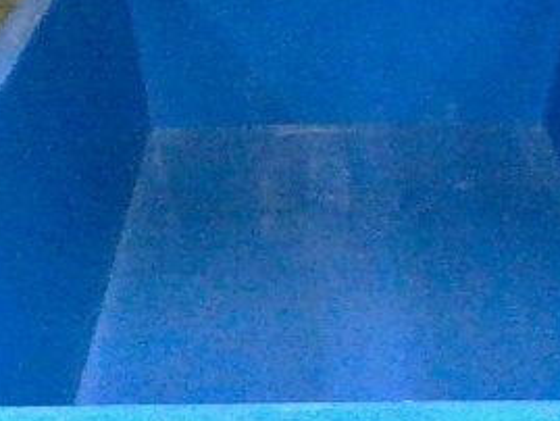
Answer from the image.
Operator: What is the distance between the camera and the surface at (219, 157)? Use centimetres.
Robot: Approximately 66.1 cm
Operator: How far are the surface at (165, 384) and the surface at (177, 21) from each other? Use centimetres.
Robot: Approximately 30.4 cm
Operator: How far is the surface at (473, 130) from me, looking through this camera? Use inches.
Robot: Approximately 26.9 in
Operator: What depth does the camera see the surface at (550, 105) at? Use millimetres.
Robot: Approximately 657 mm
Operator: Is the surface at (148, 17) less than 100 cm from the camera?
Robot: Yes
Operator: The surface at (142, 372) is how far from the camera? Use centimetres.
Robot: Approximately 46.0 cm
